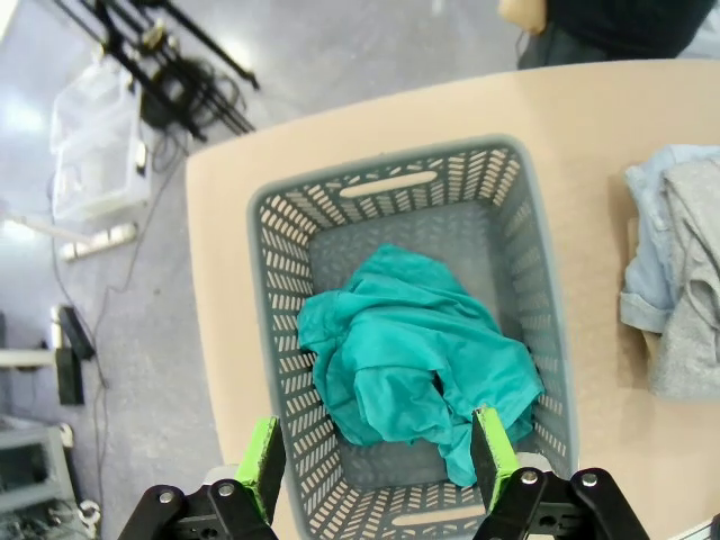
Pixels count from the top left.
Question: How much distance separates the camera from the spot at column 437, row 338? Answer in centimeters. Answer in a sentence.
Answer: The spot at column 437, row 338 appears at a camera distance of 33.7cm.

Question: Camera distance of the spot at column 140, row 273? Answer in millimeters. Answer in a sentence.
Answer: The distance between the lens and the spot at column 140, row 273 is 1501mm.

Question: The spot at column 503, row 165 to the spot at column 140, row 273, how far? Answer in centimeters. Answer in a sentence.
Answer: As the crow flies, the spot at column 503, row 165 to the spot at column 140, row 273 is 156.0cm.

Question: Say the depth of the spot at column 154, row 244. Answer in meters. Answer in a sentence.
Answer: The spot at column 154, row 244 lies at roughly 1.499m from the camera.

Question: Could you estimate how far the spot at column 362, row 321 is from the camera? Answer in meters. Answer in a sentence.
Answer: Along the camera's viewing axis, the spot at column 362, row 321 is 0.337m out.

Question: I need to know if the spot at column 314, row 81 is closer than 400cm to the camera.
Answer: Yes.

